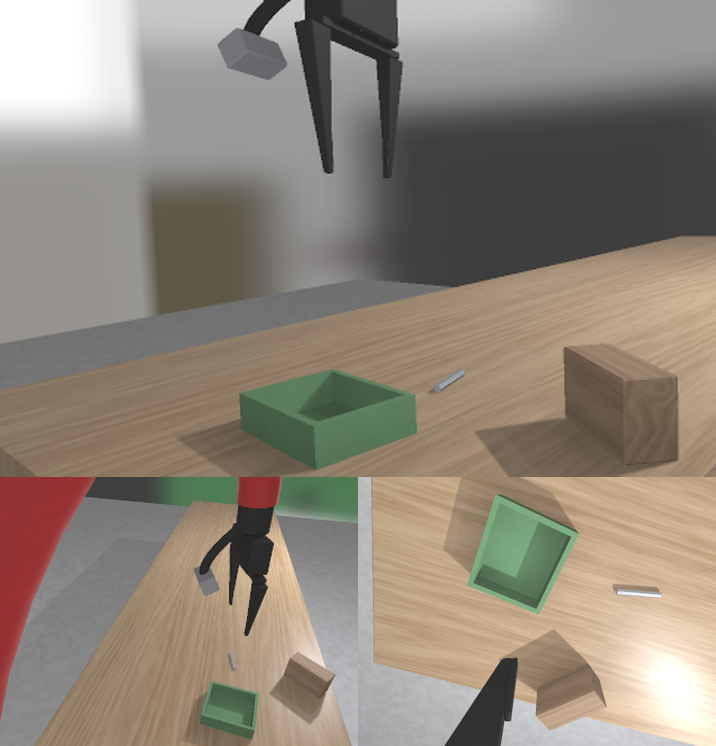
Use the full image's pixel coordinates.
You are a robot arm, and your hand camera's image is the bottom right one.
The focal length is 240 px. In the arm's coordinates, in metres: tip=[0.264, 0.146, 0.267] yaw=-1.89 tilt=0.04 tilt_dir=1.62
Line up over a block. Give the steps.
Block: pixel (569, 698)
Going straight down, the gripper lands at: (576, 559)
Gap right in the picture ~ -0.002 m
Gap up in the picture ~ -0.171 m
Picture right, in the arm's axes = (cos(yaw), sin(yaw)) = (cos(-1.89), sin(-1.89)) = (-0.314, -0.949)
Picture up, in the arm's axes = (-sin(yaw), cos(yaw)) = (0.949, -0.314)
Move = gap right * picture right + gap up * picture up = -0.002 * (-0.314, -0.949) + (-0.171) * (0.949, -0.314) = (-0.162, 0.056) m
Goal = tip + move = (0.264, 0.146) + (-0.162, 0.056) = (0.102, 0.202) m
Length of the move = sqrt((-0.162)**2 + 0.056**2) = 0.171 m
Already lined up (within 0.02 m)? 0.171 >= 0.02, so no
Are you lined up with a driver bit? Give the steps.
Driver bit: pixel (638, 593)
Going straight down, the gripper lands at: (576, 559)
Gap right in the picture ~ 0.076 m
Gap up in the picture ~ -0.040 m
Picture right, in the arm's axes = (cos(yaw), sin(yaw)) = (cos(-1.89), sin(-1.89)) = (-0.314, -0.949)
Picture up, in the arm's axes = (-sin(yaw), cos(yaw)) = (0.949, -0.314)
Move = gap right * picture right + gap up * picture up = 0.076 * (-0.314, -0.949) + (-0.040) * (0.949, -0.314) = (-0.062, -0.060) m
Goal = tip + move = (0.264, 0.146) + (-0.062, -0.060) = (0.202, 0.086) m
Length of the move = sqrt((-0.062)**2 + (-0.060)**2) = 0.086 m
Lined up (within 0.02 m)? 0.086 >= 0.02, so no
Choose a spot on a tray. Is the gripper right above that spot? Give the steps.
Tray: pixel (520, 554)
Going straight down, the gripper lands at: (576, 559)
Gap right in the picture ~ -0.067 m
Gap up in the picture ~ 0.005 m
Picture right, in the arm's axes = (cos(yaw), sin(yaw)) = (cos(-1.89), sin(-1.89)) = (-0.314, -0.949)
Picture up, in the arm's axes = (-sin(yaw), cos(yaw)) = (0.949, -0.314)
Move = gap right * picture right + gap up * picture up = -0.067 * (-0.314, -0.949) + 0.005 * (0.949, -0.314) = (0.026, 0.062) m
Goal = tip + move = (0.264, 0.146) + (0.026, 0.062) = (0.290, 0.208) m
Length of the move = sqrt(0.026**2 + 0.062**2) = 0.067 m
Lined up (within 0.02 m)? 0.067 >= 0.02, so no
